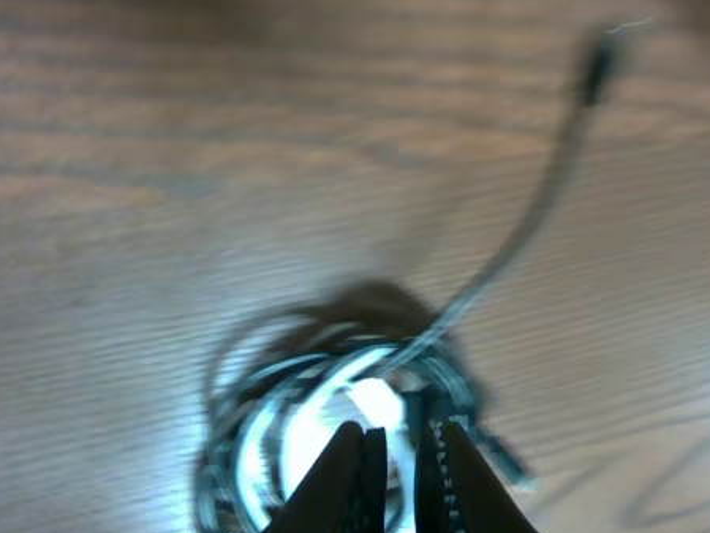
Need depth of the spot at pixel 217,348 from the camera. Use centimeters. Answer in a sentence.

The depth of the spot at pixel 217,348 is 22.2 centimeters.

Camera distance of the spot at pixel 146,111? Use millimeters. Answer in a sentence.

The z-distance from the camera to the spot at pixel 146,111 is 201 millimeters.

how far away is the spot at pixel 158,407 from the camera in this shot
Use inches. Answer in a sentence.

In this image, the depth of the spot at pixel 158,407 is roughly 8.6 inches.

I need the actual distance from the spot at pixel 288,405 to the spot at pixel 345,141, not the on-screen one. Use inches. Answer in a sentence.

Measured in 3D, the distance from the spot at pixel 288,405 to the spot at pixel 345,141 is 4.5 inches.

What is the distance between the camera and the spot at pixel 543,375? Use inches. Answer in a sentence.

The range from the camera to the spot at pixel 543,375 is 10.4 inches.

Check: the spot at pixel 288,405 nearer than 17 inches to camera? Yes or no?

yes

